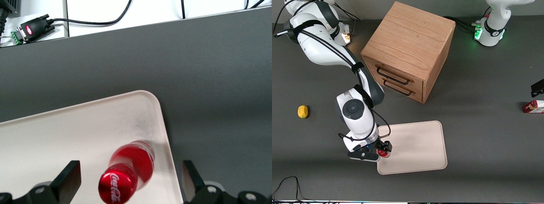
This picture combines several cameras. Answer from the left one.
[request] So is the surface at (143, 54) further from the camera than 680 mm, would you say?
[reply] Nope.
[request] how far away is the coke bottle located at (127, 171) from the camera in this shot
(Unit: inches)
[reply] 5.5 in.
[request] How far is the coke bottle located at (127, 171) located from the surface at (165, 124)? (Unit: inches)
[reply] 7.5 in.
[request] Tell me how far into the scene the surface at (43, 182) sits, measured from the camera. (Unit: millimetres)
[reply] 315 mm.
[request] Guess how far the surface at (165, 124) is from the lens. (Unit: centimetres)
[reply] 31.9 cm.
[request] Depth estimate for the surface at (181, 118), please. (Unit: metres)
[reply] 0.317 m.
